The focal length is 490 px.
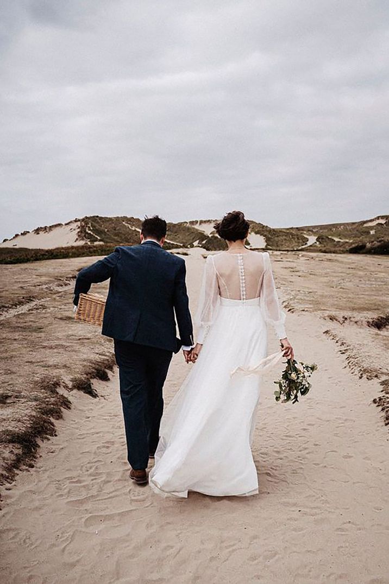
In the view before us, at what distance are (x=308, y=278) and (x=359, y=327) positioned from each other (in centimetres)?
1320

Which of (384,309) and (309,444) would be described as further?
(384,309)

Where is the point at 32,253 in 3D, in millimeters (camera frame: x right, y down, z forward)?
(-13598, -3212, 41438)

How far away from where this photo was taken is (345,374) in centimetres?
1050

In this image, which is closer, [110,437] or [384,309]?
[110,437]

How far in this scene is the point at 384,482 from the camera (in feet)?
18.7

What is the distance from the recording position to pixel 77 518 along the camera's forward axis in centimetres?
495

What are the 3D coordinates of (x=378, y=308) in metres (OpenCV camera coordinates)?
(6.66, 0.58, 17.91)

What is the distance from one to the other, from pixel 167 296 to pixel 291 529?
258 centimetres

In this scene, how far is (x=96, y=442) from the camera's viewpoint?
6.93 meters

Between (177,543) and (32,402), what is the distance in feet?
13.1

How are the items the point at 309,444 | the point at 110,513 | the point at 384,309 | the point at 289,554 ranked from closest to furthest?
the point at 289,554 → the point at 110,513 → the point at 309,444 → the point at 384,309

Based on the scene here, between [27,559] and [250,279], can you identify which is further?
[250,279]

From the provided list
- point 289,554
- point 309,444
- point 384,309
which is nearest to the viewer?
point 289,554

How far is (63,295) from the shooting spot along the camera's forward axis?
2039cm

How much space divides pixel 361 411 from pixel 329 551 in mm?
4340

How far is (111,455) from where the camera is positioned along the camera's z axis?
21.3ft

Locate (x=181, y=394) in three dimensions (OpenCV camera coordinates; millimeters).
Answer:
(-147, 1133, 5469)

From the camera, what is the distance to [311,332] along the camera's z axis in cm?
1466

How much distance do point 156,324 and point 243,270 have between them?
3.57 feet

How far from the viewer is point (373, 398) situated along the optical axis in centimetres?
877

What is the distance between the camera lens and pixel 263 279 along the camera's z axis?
17.5ft

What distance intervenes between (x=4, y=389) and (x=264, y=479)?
4.59 m
